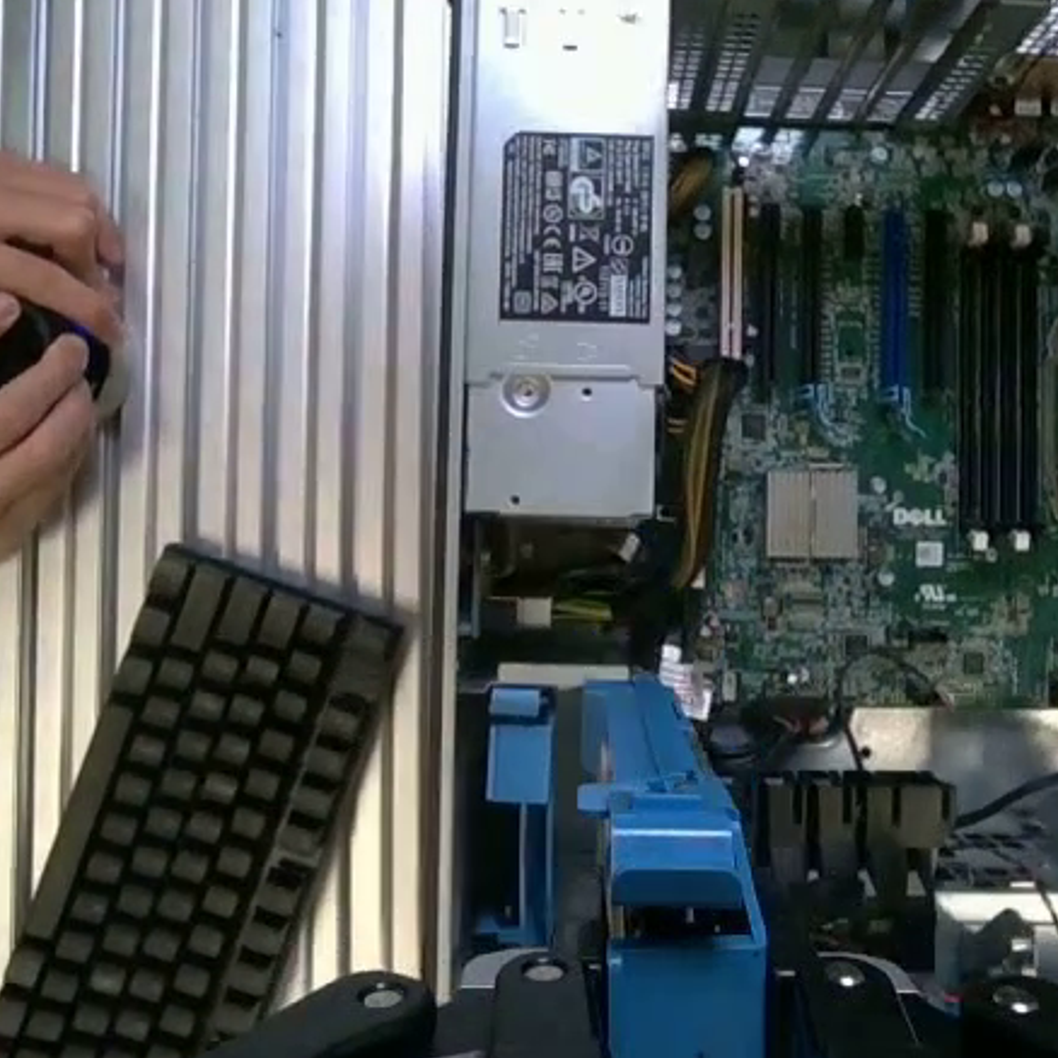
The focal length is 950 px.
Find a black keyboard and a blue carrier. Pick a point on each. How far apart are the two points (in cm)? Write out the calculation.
Black keyboard: at (187, 810), depth ≈ 43.7 cm
Blue carrier: at (665, 870), depth ≈ 12.3 cm
Offset across the image ≈ 21.5 cm
Depth offset = 43.7 - 12.3 = 31.4 cm
Straight-line distance = √(offset across the image² + depth offset²) = √(21.5² + 31.4²) = 38.1 cm
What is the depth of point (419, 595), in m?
0.475
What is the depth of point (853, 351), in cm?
46.5
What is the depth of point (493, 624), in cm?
34.9
